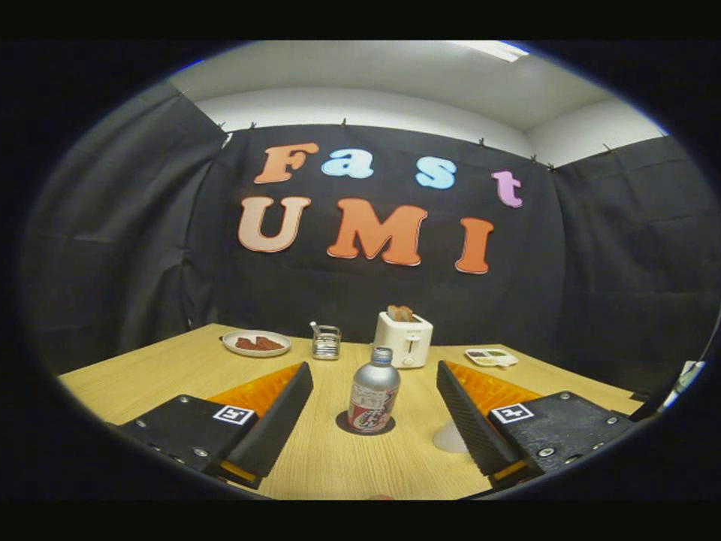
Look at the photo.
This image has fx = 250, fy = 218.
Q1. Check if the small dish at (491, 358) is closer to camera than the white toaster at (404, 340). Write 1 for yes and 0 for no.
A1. 0

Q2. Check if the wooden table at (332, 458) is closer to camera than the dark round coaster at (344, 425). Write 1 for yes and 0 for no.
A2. 1

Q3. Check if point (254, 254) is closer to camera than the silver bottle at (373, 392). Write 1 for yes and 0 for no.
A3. 0

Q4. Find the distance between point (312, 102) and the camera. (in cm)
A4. 123.4 centimeters

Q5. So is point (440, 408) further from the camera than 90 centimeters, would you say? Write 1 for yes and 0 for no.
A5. 0

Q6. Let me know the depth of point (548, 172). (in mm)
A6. 1013 millimeters

